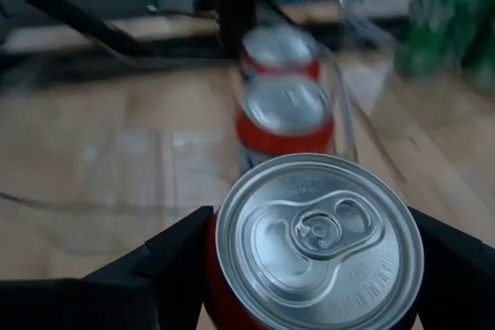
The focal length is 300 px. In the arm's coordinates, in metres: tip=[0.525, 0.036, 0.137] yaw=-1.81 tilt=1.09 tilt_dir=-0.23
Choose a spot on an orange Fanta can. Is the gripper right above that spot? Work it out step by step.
Orange Fanta can: at (318, 243)
Spot straight below the gripper: (300, 218)
Error right in the picture ≈ 0.003 m
Error up in the picture ≈ -0.019 m
Picture right, in the arm's axes = (cos(yaw), sin(yaw)) = (cos(-1.81), sin(-1.81)) = (-0.237, -0.972)
Picture up, in the arm's axes = (-sin(yaw), cos(yaw)) = (0.972, -0.237)
Move = error right · picture right + error up · picture up = 0.003 · (-0.237, -0.972) + (-0.019) · (0.972, -0.237) = (-0.019, 0.002) m
New position = tip + move = (0.525, 0.036) + (-0.019, 0.002) = (0.506, 0.038) m
Length of the move = √((-0.019)² + 0.002²) = 0.019 m
Lined up (within 0.02 m)? 0.019 < 0.02, so yes
